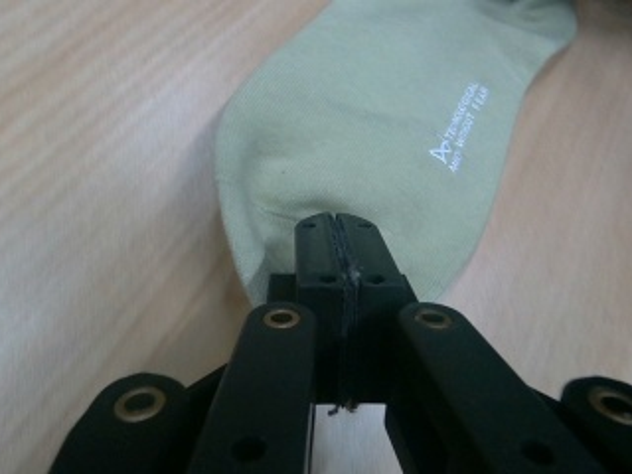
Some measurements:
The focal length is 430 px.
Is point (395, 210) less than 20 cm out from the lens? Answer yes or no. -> Yes.
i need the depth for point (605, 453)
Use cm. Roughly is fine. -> 5 cm or so.
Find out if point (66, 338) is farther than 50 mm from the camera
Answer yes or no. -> Yes.
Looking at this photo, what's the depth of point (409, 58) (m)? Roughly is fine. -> The camera is 0.14 m from point (409, 58).
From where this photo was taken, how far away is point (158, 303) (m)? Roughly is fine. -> About 0.10 m.
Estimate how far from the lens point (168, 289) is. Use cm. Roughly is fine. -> Approximately 10 cm.
